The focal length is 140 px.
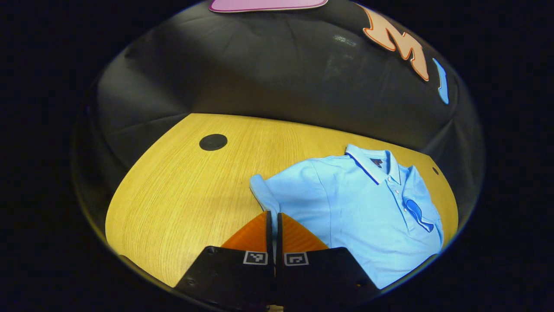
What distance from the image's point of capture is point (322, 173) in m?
0.209

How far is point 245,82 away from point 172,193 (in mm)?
279

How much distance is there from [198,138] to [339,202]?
28.3 cm

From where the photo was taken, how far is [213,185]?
0.552 feet

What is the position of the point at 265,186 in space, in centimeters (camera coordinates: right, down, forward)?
(-1.5, 3.9, 17.3)

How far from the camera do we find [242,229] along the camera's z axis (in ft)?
0.331

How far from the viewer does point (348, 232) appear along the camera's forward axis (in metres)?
0.134

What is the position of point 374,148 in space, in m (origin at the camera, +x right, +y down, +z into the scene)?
(0.282, -0.035, 0.331)

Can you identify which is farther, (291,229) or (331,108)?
(331,108)

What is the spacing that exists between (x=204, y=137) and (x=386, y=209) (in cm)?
37.1

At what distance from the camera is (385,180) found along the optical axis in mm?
217

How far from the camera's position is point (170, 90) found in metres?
0.237

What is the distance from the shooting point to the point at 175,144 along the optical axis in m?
0.220

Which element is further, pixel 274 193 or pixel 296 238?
pixel 274 193

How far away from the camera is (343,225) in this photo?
14.4cm

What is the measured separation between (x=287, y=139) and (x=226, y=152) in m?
0.129

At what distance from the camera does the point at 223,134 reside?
0.263m

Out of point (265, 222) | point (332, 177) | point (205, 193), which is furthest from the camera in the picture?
point (332, 177)

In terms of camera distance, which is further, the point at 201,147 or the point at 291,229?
the point at 201,147

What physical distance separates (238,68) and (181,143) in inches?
8.40

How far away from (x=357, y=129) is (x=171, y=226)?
465 mm

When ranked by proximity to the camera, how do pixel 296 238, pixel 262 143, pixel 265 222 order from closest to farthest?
pixel 296 238, pixel 265 222, pixel 262 143

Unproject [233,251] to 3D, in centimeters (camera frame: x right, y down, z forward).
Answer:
(-2.6, 6.3, 6.3)
